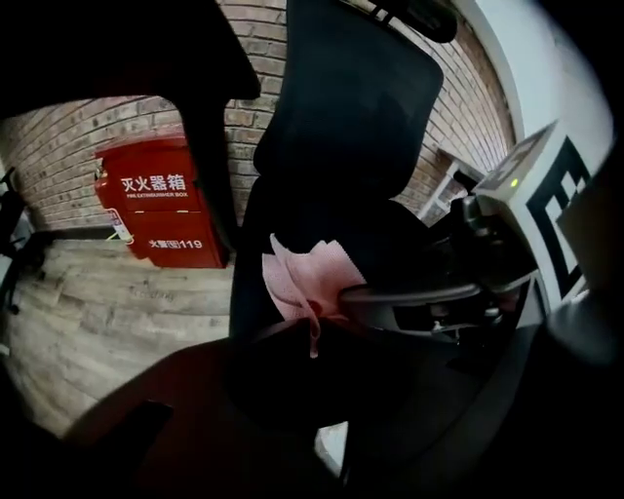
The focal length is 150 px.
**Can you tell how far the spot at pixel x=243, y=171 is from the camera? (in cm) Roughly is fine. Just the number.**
49

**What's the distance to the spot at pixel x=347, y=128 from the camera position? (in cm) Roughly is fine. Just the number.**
30

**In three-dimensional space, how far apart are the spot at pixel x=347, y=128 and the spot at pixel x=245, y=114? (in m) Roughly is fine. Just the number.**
0.33

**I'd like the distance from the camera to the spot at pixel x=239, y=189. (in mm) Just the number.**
538

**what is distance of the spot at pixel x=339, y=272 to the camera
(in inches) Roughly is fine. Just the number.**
5

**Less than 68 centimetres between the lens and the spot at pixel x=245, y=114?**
yes

